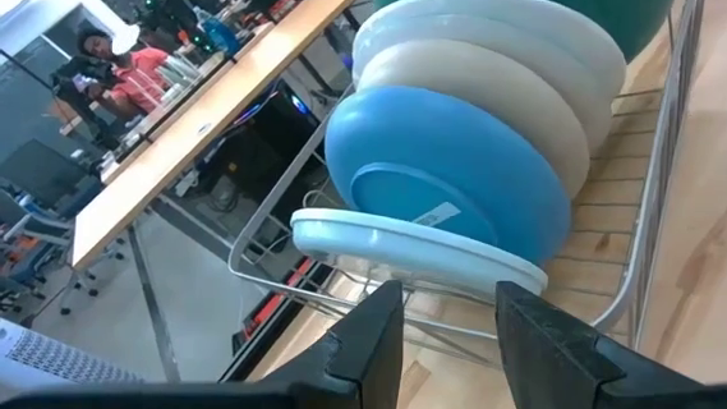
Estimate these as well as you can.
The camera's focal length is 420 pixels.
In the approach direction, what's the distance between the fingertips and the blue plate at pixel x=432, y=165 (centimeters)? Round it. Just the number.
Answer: 15
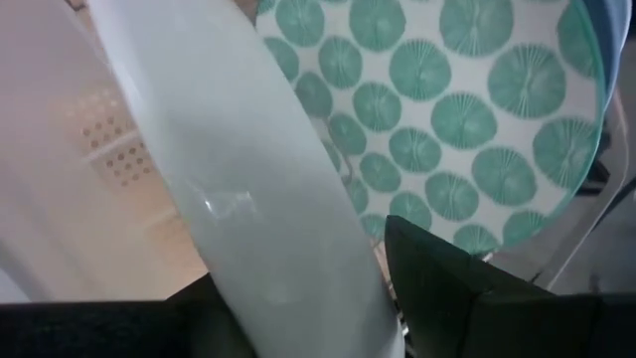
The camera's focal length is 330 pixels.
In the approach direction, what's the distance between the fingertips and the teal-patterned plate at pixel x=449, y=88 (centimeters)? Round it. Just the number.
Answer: 7
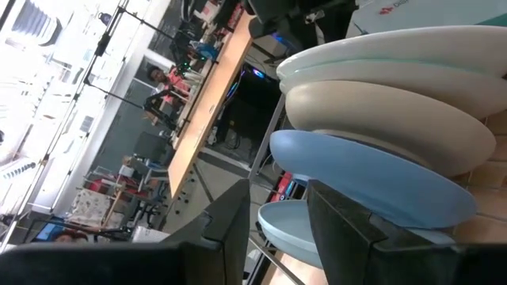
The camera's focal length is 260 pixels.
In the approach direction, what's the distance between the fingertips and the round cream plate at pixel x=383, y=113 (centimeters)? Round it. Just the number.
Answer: 10
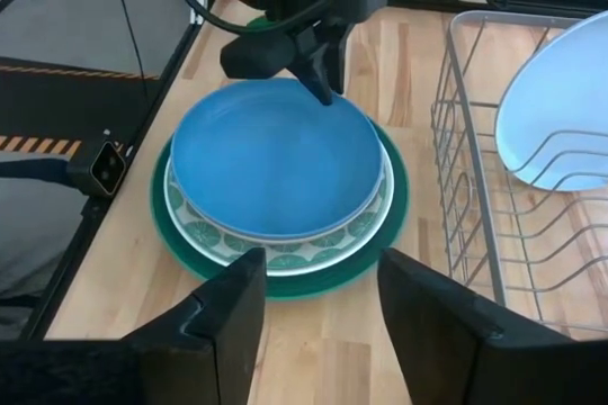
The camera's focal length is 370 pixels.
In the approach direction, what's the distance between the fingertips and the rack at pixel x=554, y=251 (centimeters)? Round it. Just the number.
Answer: 22
